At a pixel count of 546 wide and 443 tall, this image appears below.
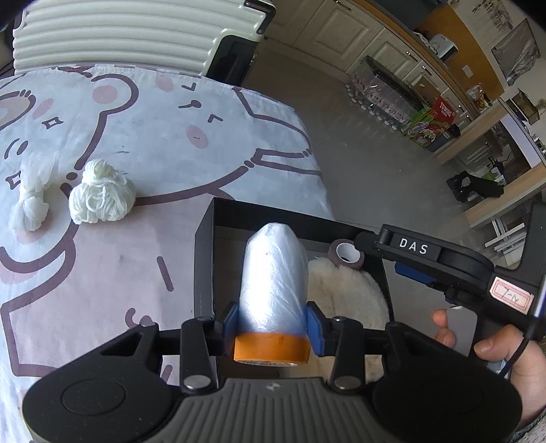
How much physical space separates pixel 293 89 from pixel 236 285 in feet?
3.069

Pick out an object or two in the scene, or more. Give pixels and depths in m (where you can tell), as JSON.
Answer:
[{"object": "knotted white cloth", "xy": [31, 201]}, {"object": "orange core", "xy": [273, 269], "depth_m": 0.144}, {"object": "black box", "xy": [205, 259], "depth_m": 0.198}]

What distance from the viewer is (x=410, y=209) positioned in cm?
89.8

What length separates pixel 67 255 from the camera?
18.5cm

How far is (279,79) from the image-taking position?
0.877 metres

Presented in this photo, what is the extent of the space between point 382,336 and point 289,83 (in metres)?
1.083

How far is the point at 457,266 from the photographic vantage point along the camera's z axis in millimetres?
126

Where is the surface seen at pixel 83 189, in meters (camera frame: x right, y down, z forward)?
(-0.164, -0.051, 0.173)

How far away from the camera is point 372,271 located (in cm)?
28.5

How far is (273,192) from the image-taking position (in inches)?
13.08

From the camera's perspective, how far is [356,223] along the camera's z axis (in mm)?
683

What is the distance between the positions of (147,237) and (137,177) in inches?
3.04

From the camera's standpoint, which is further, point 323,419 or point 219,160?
point 219,160

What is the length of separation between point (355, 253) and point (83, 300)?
0.291 meters

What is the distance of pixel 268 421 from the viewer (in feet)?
0.154

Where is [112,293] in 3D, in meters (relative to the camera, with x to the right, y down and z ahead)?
(-0.144, 0.041, 0.196)

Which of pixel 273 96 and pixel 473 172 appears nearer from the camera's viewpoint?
pixel 273 96

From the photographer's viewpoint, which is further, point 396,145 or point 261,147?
point 396,145
